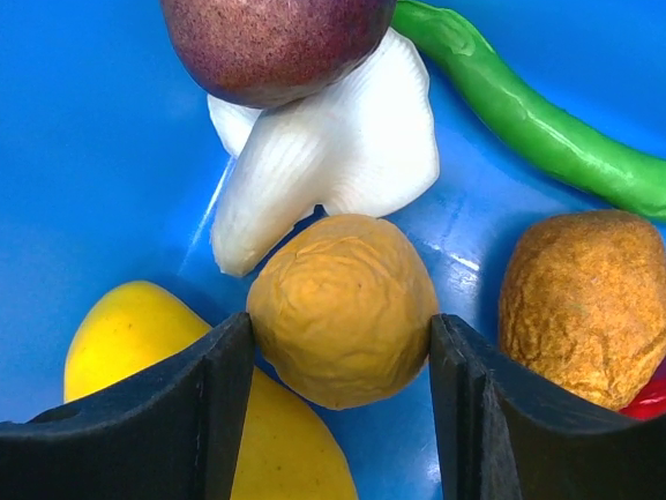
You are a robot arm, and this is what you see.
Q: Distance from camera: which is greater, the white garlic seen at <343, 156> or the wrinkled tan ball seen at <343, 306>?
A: the white garlic
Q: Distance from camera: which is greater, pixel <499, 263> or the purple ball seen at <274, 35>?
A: pixel <499, 263>
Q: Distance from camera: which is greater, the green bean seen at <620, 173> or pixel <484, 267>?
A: pixel <484, 267>
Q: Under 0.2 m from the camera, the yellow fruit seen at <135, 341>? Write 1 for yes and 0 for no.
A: 1
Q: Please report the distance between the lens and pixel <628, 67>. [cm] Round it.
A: 14 cm
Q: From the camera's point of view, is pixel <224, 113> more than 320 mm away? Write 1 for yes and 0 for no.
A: 0
